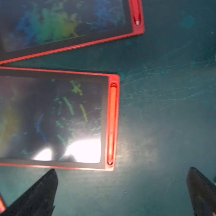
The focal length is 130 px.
Input: Exercise: find the lateral displacement from the fingertips to the stylus at (112, 122). (Unit: centimeters) A rough figure will do. Tell me briefly.
Output: Should be 1 cm left.
Input: How far forward, along the gripper's axis, is the stylus at (112, 122) from the tips of the jaws? (Unit: centimeters) A rough figure will do. Tell me briefly.
Output: About 11 cm.
